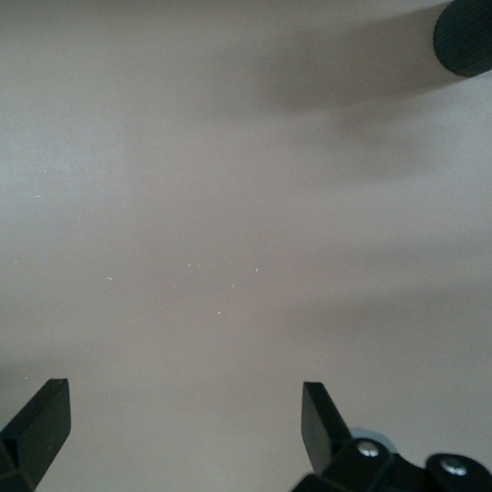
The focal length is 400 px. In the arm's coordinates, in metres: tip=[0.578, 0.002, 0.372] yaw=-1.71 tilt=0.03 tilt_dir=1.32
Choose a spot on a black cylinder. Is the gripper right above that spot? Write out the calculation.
Black cylinder: at (481, 35)
Going straight down, the gripper lands at: (213, 261)
Gap right in the image ≈ 0.269 m
Gap up in the image ≈ 0.239 m
Image right, in the arm's axes = (cos(yaw), sin(yaw)) = (cos(-1.71), sin(-1.71)) = (-0.139, -0.990)
Image up, in the arm's axes = (-sin(yaw), cos(yaw)) = (0.990, -0.139)
Move = gap right × image right + gap up × image up = 0.269 × (-0.139, -0.990) + 0.239 × (0.990, -0.139) = (0.199, -0.300) m
Goal = tip + move = (0.578, 0.002) + (0.199, -0.300) = (0.777, -0.298) m
Length of the move = √(0.199² + (-0.300)²) = 0.360 m
Lined up (within 0.02 m)? 0.360 ≥ 0.02, so no
